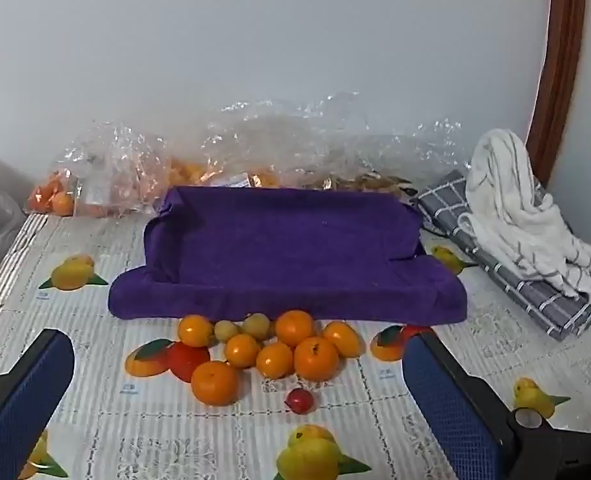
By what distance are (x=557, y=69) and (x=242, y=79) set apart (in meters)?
0.63

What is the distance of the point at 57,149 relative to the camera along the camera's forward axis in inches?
23.61

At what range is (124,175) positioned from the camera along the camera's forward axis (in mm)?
519

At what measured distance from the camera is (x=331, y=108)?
0.57m

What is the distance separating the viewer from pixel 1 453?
57 millimetres

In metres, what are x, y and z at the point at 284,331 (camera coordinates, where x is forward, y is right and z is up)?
(0.377, -0.010, -0.088)

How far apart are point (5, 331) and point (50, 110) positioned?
1.330ft

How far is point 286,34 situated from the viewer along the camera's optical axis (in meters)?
0.56

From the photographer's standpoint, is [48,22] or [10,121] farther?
[10,121]

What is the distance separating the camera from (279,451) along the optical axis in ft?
0.97

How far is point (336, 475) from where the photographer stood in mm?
282

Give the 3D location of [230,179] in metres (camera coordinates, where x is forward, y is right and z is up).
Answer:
(0.578, -0.096, 0.090)

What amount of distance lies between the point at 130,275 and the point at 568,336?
21.32 inches

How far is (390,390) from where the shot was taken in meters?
0.36

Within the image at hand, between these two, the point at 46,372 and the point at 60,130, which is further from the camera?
the point at 60,130

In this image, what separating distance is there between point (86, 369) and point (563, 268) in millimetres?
581

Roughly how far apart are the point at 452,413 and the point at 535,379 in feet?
1.26

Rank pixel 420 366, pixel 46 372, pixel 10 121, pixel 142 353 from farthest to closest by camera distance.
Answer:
pixel 10 121 → pixel 142 353 → pixel 420 366 → pixel 46 372

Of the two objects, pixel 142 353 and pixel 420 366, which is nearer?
pixel 420 366

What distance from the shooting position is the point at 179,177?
0.56 metres

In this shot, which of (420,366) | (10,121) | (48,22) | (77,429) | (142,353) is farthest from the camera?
(10,121)

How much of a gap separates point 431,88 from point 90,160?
585 mm

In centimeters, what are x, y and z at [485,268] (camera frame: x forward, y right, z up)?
(50.7, 26.5, -4.2)
